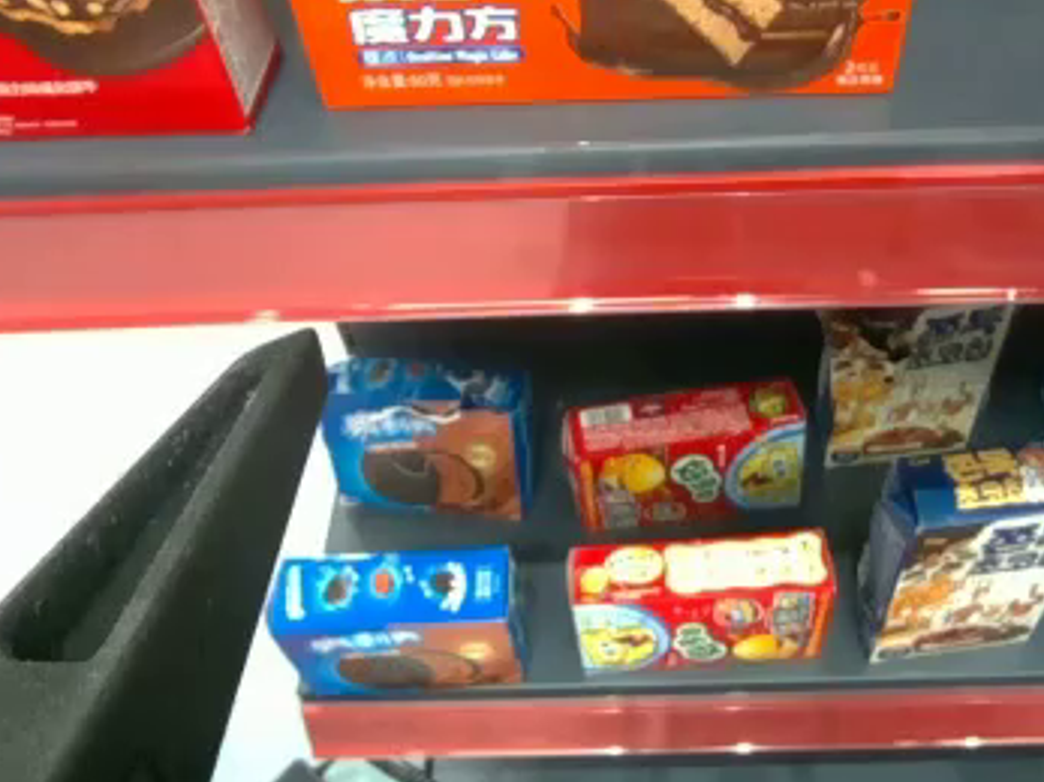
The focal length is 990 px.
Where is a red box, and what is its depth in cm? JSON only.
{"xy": [678, 458], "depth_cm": 55.9}
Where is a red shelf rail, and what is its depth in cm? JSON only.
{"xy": [892, 236], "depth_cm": 27.0}
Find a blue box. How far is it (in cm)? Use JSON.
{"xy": [392, 624], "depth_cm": 51.5}
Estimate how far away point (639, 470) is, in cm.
56.6
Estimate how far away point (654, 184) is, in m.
0.260
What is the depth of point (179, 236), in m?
0.267
